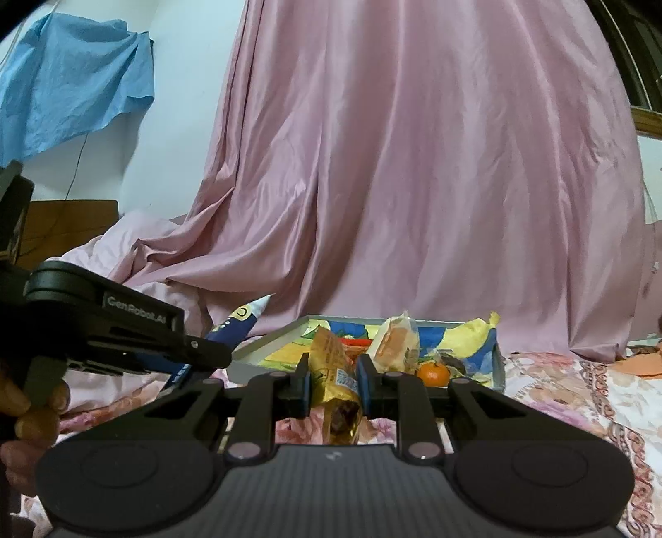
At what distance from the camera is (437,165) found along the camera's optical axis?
56.2cm

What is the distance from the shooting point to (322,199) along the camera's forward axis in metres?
0.59

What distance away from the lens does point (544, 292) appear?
55.2 centimetres

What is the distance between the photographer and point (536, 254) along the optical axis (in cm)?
53.8

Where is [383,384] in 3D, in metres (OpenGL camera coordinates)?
(0.016, -0.032, -0.098)

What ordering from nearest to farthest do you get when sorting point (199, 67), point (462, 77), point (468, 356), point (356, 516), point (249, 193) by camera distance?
point (356, 516), point (468, 356), point (462, 77), point (249, 193), point (199, 67)

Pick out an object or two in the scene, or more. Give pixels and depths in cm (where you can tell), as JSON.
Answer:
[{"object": "pink curtain", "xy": [414, 165], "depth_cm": 61.6}, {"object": "gold wrapped snack", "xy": [333, 373]}, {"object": "blue packet", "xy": [238, 325], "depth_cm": 23.5}]

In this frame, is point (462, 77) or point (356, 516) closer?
point (356, 516)

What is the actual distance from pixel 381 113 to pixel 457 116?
0.642ft

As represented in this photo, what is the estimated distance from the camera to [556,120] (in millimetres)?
492

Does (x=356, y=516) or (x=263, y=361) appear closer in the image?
(x=356, y=516)

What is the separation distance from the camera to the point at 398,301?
647 millimetres

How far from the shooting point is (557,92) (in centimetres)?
46.1

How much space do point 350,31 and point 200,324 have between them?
2.433 feet

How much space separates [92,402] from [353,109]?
0.73m

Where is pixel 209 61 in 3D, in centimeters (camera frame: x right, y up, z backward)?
(-51.4, 93.1, -92.8)

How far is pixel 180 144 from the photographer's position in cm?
102.3

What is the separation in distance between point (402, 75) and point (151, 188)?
1.11 m
